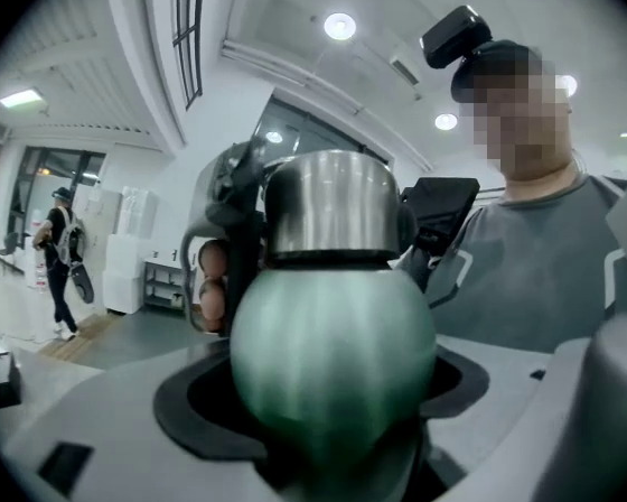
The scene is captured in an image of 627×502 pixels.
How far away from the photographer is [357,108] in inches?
127.36

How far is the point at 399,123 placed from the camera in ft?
11.390

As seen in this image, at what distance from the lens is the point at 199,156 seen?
7.812 ft

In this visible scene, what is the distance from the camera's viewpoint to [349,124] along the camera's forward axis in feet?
11.645

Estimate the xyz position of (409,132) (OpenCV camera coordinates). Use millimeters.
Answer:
(2552, -3285, 3666)

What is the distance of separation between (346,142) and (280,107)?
1.892 meters

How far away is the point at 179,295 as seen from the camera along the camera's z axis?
85.29 inches

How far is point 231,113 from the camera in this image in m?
2.508

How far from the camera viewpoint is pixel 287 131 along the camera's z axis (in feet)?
10.943

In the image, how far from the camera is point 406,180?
14.849 feet

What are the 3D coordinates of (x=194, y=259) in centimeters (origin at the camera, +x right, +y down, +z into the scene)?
(-192.0, 12.7, 245.6)

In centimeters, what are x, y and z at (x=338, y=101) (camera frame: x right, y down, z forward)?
(51.5, -351.0, 318.4)

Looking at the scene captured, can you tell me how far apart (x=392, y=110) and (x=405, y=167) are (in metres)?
1.861

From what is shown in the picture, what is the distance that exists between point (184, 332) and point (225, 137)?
3124 millimetres

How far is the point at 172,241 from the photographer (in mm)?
2298
